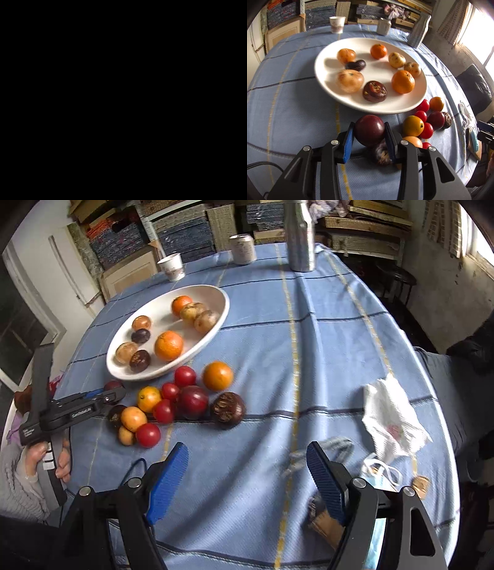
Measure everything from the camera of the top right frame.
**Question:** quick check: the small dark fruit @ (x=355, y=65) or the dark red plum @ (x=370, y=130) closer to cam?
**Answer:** the dark red plum

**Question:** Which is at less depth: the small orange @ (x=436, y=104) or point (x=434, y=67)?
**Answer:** the small orange @ (x=436, y=104)

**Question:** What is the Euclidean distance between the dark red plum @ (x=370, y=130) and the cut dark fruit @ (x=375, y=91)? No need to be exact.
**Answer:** 7 centimetres

